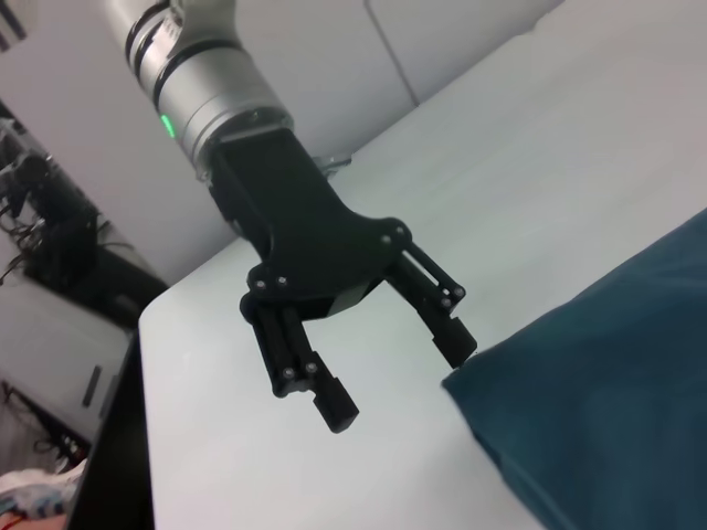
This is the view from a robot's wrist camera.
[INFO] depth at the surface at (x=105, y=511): 670 millimetres
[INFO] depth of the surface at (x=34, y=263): 1460 millimetres
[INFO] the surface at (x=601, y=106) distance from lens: 612 millimetres
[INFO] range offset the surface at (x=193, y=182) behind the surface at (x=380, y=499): 368 millimetres
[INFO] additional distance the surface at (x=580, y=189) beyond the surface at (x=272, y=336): 261 millimetres
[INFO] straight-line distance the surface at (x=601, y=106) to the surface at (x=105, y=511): 613 millimetres
